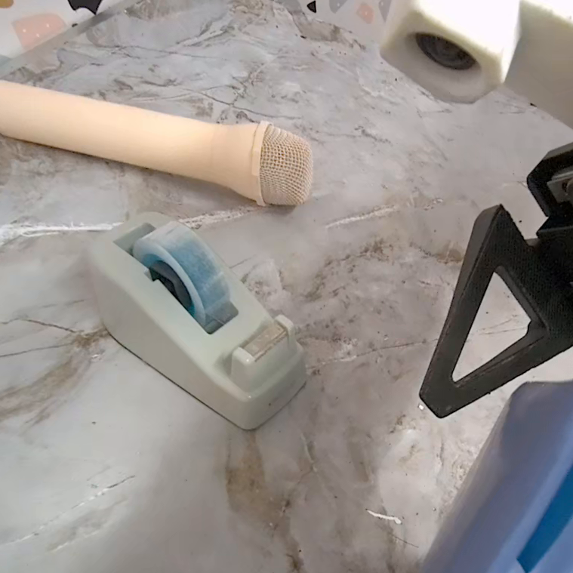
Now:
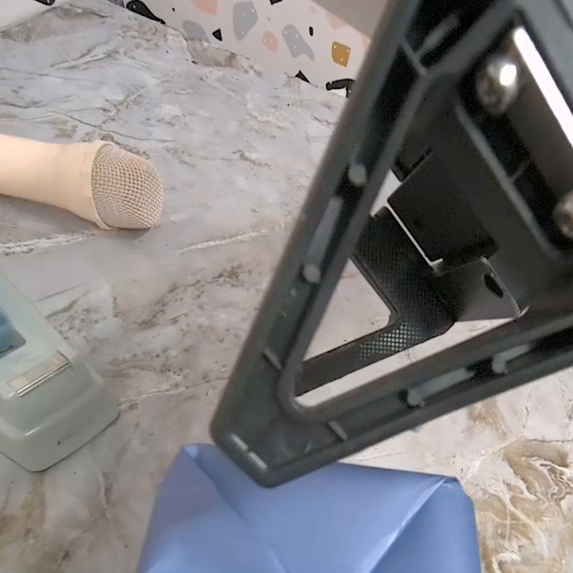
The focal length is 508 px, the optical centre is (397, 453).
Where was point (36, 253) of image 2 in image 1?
[205, 228]
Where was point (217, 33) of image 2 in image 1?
[312, 5]
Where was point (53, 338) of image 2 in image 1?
[259, 309]
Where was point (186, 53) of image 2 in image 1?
[293, 28]
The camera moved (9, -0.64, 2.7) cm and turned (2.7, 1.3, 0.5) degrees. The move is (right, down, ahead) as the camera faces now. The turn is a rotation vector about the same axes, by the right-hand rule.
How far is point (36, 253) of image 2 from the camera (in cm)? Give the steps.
Match in image 1: (205, 228)
Lens distortion: small, but non-square pixels can throw off triangulation
Depth ≈ 32.7 cm
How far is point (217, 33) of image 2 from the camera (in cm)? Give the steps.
Match in image 1: (312, 5)
Lens distortion: small, but non-square pixels can throw off triangulation
Depth ≈ 58.8 cm
